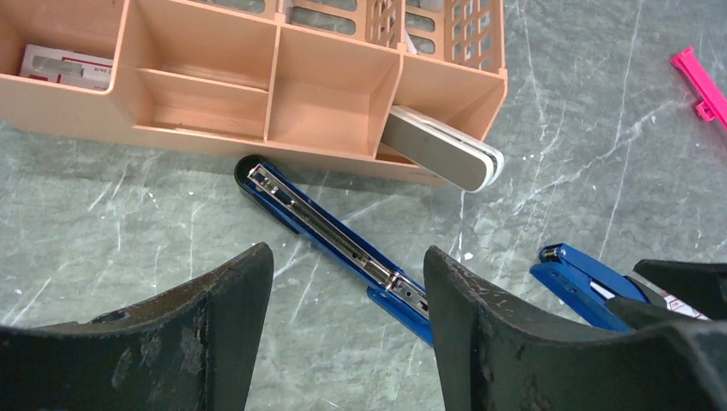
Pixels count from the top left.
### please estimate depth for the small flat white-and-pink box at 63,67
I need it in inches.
Somewhere near 9.6 inches.

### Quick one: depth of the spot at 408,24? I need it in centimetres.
The camera is 35.2 centimetres from the spot at 408,24.

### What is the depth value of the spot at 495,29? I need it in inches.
The camera is 10.9 inches from the spot at 495,29.

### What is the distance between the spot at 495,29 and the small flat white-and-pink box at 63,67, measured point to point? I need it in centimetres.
Somewhere around 30.5 centimetres.

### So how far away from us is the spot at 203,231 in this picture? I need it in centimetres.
Its depth is about 27.2 centimetres.

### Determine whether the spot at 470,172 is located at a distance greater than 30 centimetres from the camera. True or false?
false

